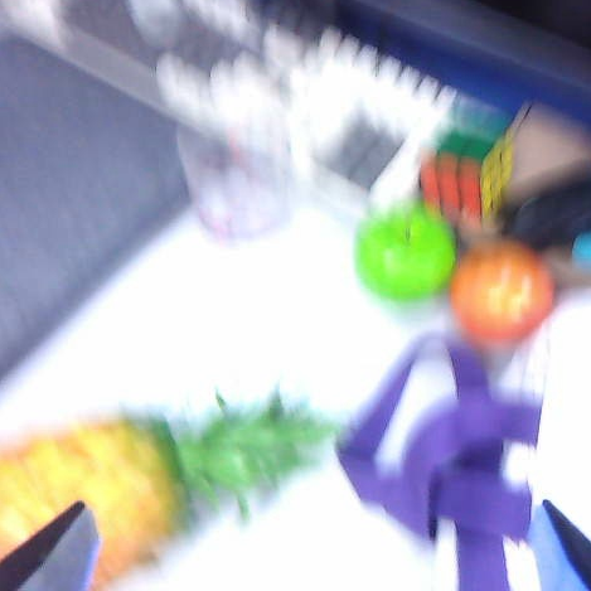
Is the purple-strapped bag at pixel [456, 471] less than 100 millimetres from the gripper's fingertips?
nope
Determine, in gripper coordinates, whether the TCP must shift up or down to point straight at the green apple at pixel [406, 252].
To aim directly at the green apple at pixel [406, 252], the end effector must shift, in its own frame, down.
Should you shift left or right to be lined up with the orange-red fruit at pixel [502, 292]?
Easy: right.
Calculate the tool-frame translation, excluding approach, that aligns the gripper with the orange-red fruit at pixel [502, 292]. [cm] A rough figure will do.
To center the orange-red fruit at pixel [502, 292] on the tool axis, the gripper moves 10 centimetres to the right and 13 centimetres down.
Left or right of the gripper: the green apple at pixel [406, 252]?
From what I can see, right.
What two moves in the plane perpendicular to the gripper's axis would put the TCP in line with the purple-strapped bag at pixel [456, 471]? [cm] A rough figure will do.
Move 6 centimetres to the right and 20 centimetres down.
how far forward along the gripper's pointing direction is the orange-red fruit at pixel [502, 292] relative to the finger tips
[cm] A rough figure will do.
That'd be 28 centimetres.
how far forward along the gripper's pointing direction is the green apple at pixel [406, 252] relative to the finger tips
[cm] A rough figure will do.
31 centimetres in the pointing direction.
